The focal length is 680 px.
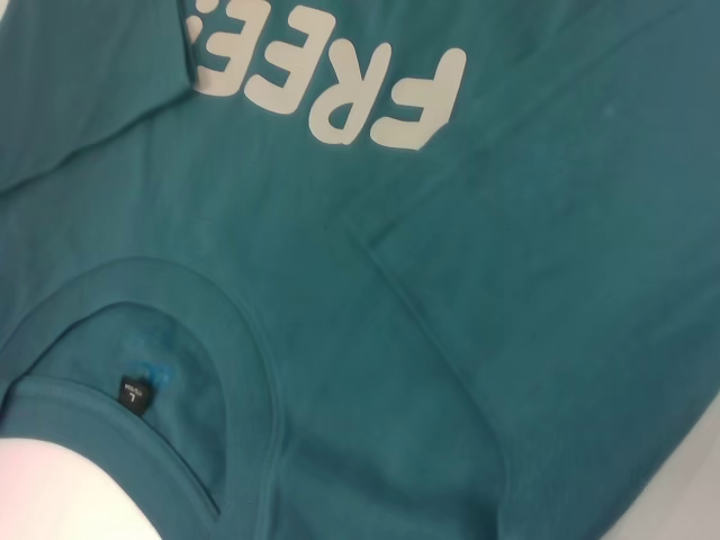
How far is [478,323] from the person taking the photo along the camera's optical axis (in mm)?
262

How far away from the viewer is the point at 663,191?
0.247 metres

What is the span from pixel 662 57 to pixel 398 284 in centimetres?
13.3

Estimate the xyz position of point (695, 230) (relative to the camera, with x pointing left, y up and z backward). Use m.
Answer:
(-0.114, 0.015, -0.239)

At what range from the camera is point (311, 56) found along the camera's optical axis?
0.334 m

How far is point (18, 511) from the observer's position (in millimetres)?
334

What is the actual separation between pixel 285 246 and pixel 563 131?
0.129m

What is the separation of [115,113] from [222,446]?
0.653ft

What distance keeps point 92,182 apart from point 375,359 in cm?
19.8

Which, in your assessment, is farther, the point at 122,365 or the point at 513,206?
the point at 122,365

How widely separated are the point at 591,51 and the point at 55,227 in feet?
0.935

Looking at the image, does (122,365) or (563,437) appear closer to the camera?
(563,437)

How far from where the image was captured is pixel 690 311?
0.233 m

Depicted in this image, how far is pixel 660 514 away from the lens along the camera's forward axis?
22.2 cm

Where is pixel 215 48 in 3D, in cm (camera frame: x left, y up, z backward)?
(8.0, 11.9, -36.3)

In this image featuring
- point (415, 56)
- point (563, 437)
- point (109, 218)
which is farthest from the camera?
point (109, 218)

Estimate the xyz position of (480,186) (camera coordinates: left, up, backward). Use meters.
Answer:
(-0.046, 0.035, -0.278)

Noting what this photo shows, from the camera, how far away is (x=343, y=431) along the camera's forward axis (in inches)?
10.78

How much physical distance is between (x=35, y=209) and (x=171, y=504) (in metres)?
0.190

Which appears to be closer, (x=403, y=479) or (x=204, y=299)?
(x=403, y=479)

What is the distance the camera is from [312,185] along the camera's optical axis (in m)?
0.313

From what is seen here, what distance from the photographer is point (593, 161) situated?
26.1 centimetres

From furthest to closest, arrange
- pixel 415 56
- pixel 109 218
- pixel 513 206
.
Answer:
pixel 109 218, pixel 415 56, pixel 513 206
